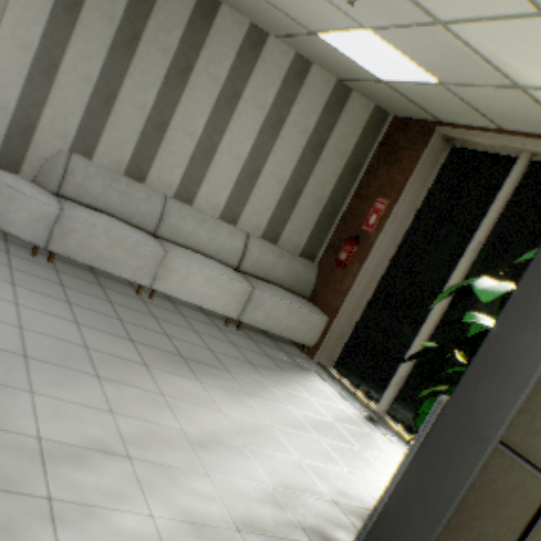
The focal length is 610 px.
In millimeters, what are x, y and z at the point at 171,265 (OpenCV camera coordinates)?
(-1141, -21, 6811)

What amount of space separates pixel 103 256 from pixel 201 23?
2.86m

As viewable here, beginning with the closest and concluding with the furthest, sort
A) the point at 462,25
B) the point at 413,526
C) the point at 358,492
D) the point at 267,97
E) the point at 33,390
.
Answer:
the point at 413,526 < the point at 33,390 < the point at 358,492 < the point at 462,25 < the point at 267,97

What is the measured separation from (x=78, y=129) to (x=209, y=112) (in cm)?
155

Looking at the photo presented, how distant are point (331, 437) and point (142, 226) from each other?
3472mm

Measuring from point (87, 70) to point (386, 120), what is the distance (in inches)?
155

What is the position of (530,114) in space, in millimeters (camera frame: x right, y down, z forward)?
(2341, -1374, 5916)

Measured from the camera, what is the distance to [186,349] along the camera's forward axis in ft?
18.6

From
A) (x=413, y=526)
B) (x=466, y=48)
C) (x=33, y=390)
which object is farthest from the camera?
(x=466, y=48)

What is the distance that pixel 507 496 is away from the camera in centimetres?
224

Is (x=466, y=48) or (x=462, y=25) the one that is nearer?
(x=462, y=25)

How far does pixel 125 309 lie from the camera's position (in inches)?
236

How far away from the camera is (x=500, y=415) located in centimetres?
237

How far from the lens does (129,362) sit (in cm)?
458

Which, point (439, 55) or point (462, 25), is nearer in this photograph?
point (462, 25)

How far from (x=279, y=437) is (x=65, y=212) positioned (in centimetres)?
329

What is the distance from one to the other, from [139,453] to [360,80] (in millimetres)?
5688

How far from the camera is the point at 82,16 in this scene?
6.56 meters

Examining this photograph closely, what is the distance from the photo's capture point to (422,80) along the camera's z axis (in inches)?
253

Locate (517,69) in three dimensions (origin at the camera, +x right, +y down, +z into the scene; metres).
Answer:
(1.89, -1.52, 5.07)

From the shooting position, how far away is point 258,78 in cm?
757

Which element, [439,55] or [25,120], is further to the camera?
[25,120]

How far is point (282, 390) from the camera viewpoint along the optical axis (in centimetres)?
588
